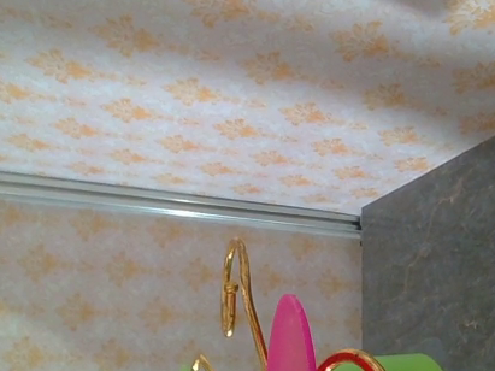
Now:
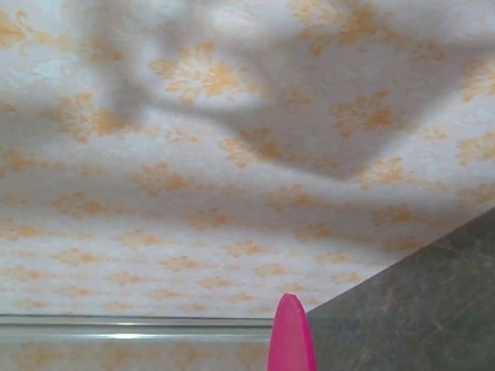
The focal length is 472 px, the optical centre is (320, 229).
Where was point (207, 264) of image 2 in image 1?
[264, 132]
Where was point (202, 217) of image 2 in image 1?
[262, 64]
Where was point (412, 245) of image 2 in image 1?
[494, 124]
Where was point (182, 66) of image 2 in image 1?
out of view
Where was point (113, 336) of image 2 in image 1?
[167, 212]
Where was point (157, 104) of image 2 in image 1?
out of view
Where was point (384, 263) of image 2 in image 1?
[458, 148]
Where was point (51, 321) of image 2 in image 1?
[106, 189]
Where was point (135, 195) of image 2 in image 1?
[189, 25]
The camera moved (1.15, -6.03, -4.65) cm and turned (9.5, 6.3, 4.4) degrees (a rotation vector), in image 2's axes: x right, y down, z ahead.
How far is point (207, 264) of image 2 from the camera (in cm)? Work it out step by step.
In image 1: (264, 132)
Lens distortion: small
With the camera's turn undone = (264, 132) rotated by (-9.5, -6.3, -4.4) degrees = (208, 217)
Disparity in y = 217 - 264 = -47 px
Pixels from centre = 217 - 229 = -12 px
Depth = (focal length * move down - pixels from centre * move ahead) / disparity = (472 * (-6.03) - (-12) * (-4.65)) / (-47) = (-2846.16 - 55.8) / (-47) = -2901.96 / (-47) = 61.7 cm
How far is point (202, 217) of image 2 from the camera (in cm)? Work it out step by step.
In image 1: (262, 64)
Lens distortion: small
With the camera's turn undone = (262, 64) rotated by (-9.5, -6.3, -4.4) degrees = (203, 152)
Disparity in y = 152 - 217 = -65 px
Pixels from centre = 152 - 229 = -77 px
Depth = (focal length * move down - pixels from centre * move ahead) / disparity = (472 * (-6.03) - (-77) * (-4.65)) / (-65) = (-2846.16 - 358.05) / (-65) = -3204.21 / (-65) = 49.3 cm
